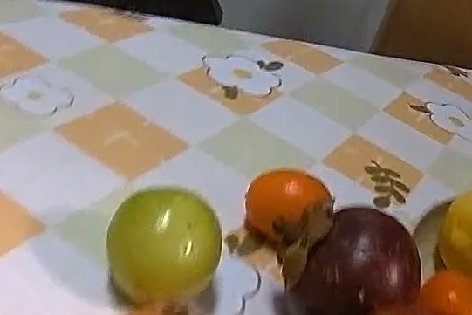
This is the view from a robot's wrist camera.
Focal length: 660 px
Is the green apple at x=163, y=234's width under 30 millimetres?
no
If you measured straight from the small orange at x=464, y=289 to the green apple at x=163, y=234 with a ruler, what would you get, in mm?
139 millimetres
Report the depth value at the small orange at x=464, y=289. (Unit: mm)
274 millimetres
